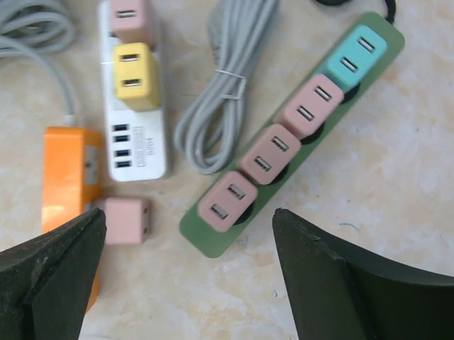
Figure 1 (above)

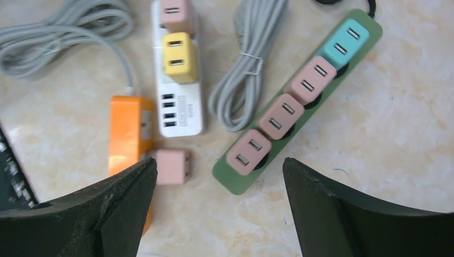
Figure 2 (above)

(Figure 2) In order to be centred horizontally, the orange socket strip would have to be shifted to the right.
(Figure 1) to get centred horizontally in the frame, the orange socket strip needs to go right.
